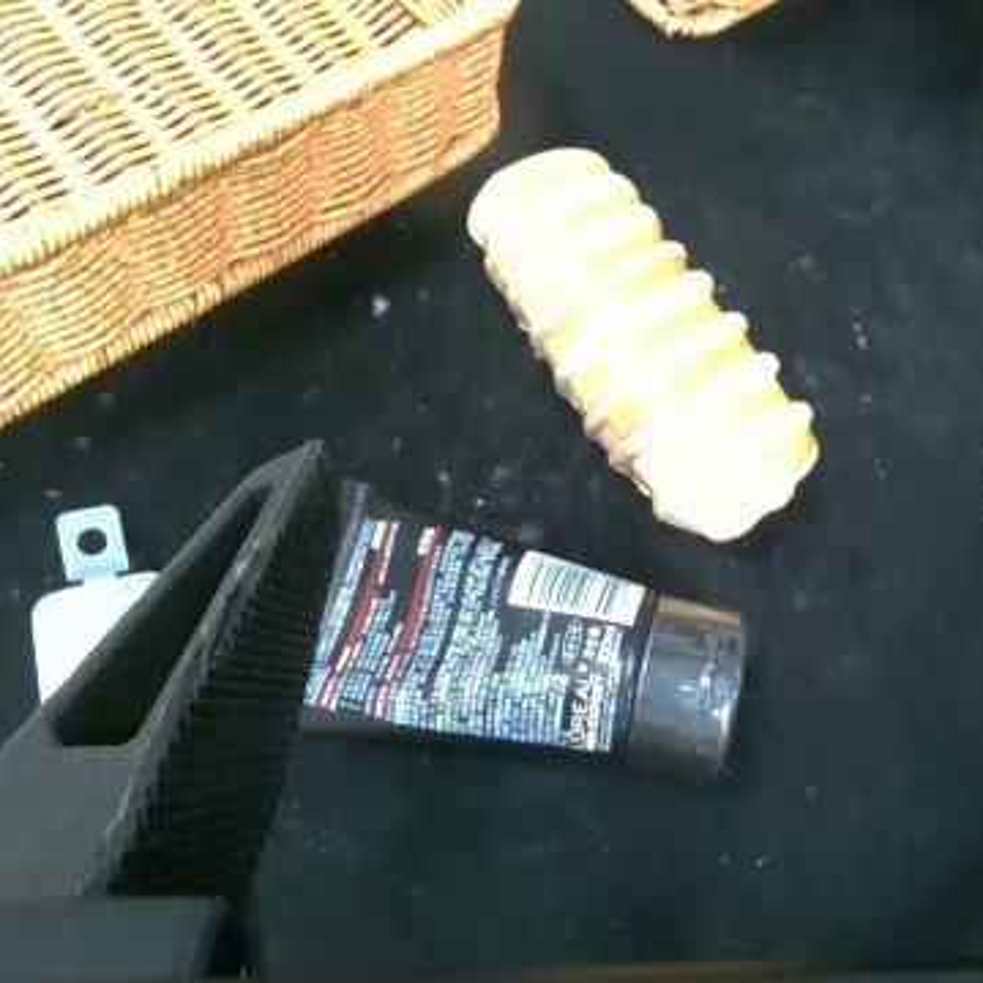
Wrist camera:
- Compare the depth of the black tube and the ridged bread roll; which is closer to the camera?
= black tube
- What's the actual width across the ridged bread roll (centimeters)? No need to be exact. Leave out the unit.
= 6
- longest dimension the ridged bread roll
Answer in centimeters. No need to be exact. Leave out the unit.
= 14
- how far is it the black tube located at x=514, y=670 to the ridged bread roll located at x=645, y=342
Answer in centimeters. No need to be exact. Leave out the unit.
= 11
